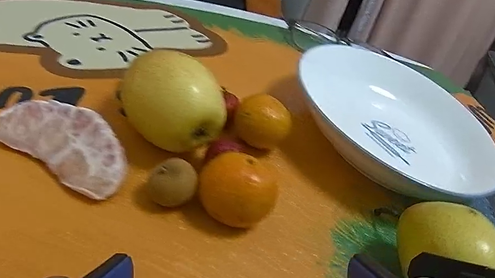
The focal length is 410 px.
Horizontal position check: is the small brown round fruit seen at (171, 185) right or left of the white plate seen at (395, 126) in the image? Left
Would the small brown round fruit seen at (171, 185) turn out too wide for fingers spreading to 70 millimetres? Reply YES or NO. NO
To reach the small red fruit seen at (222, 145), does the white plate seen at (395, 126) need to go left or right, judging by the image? Left
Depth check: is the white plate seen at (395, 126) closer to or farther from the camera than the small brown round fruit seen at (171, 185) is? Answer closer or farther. Farther
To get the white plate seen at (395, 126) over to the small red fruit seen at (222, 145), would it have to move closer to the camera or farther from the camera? Closer
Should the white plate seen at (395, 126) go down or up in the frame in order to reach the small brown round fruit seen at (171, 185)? Down
